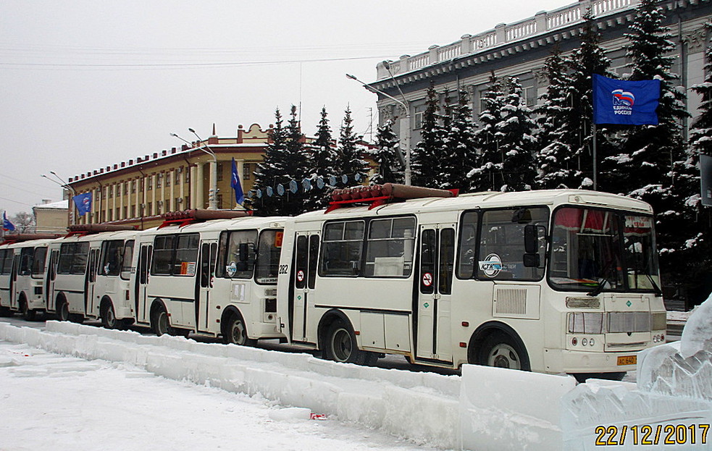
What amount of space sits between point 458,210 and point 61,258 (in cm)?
1948

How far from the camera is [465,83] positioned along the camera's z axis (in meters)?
50.9

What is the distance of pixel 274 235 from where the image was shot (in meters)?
17.0

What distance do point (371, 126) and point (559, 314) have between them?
48.0 m

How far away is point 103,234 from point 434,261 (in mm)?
16335

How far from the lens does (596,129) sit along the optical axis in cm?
3117

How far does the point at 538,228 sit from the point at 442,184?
29.0m

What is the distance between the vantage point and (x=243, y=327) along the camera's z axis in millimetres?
17109

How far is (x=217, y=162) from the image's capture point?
7588 cm

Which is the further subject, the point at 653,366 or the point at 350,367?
the point at 350,367

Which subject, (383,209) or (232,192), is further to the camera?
(232,192)

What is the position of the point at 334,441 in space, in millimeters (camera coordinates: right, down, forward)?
(-214, 2197, 7602)

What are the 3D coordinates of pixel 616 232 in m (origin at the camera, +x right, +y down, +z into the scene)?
(3.78, 0.09, 10.84)

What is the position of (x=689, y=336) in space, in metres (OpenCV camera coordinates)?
(2.37, 0.79, 5.30)

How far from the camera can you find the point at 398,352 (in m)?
12.8

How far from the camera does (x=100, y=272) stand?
24.3 m

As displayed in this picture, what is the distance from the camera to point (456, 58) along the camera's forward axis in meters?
50.7

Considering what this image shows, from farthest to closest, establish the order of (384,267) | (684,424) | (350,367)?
(384,267) > (350,367) > (684,424)

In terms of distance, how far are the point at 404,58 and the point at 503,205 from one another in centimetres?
4579

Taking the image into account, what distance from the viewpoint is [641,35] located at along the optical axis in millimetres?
30203

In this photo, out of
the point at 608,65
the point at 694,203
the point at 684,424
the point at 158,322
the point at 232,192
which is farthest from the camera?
the point at 232,192

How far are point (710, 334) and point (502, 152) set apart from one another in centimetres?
3039

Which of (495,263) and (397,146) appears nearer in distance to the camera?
(495,263)
